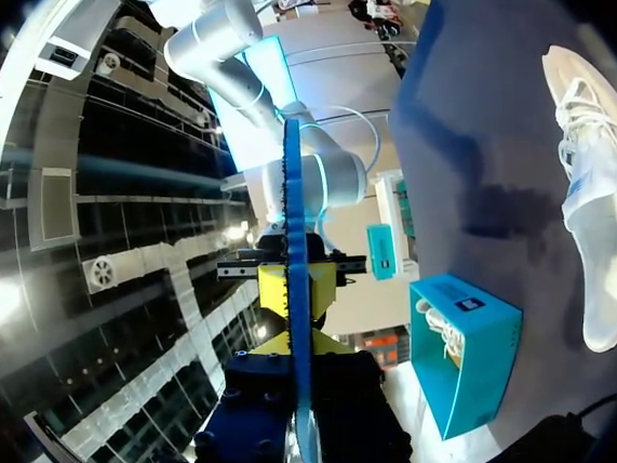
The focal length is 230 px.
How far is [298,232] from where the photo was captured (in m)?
0.079

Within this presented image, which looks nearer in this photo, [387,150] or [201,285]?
[387,150]

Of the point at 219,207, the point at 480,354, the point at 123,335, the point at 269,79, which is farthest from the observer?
the point at 219,207

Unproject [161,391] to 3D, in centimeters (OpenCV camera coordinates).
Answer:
(-270.1, 288.9, 276.3)

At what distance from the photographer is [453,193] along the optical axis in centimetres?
50.4

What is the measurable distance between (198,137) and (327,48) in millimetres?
4634

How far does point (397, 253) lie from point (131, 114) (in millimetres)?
5214

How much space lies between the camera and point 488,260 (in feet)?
1.232

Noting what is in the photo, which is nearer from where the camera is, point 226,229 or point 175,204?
point 175,204

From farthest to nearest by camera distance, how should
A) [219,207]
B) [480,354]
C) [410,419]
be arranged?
[219,207], [410,419], [480,354]

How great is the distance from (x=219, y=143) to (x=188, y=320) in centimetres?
489.6

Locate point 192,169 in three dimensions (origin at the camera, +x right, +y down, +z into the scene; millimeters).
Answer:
(-2821, -1555, 4961)

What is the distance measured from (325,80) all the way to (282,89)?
0.728 metres

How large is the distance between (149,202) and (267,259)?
4.787 metres

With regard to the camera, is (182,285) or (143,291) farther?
(182,285)

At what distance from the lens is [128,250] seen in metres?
3.105

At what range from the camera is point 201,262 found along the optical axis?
493.2 centimetres

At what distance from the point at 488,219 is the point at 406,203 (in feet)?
4.620

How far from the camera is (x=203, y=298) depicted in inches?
186.40

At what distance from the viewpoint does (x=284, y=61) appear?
137.4 cm

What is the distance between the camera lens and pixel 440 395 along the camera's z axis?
1.371 feet

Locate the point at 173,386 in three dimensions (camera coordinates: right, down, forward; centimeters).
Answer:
(-259.8, 294.6, 305.6)

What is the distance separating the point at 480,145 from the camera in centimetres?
33.2
